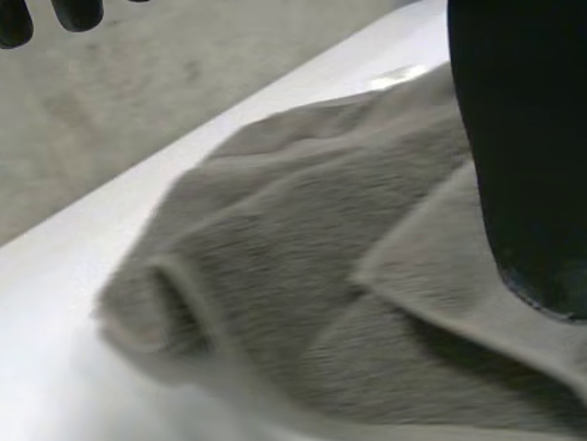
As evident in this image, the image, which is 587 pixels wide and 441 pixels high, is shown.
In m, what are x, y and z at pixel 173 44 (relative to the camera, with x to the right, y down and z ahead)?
(-0.156, -0.230, 0.700)

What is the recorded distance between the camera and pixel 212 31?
735mm

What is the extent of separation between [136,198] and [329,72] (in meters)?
0.329

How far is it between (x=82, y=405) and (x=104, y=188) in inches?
15.95

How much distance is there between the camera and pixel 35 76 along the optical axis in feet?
1.963

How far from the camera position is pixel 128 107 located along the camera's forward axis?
0.674 m

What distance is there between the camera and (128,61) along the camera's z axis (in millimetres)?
665

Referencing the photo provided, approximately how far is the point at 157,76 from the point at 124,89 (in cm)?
5.0

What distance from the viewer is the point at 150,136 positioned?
2.290ft

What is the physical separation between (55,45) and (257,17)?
294mm

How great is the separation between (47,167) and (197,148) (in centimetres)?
17.7

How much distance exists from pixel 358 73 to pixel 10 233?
45.2 centimetres

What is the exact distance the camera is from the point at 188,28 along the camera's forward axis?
0.711 meters

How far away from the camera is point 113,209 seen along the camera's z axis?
55.5 cm

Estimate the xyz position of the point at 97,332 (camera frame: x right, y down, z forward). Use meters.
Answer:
(-0.123, 0.070, 0.341)

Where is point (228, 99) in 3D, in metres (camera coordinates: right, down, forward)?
(-0.092, -0.171, 0.763)

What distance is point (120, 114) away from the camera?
667mm

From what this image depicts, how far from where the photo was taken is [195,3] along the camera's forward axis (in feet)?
2.336
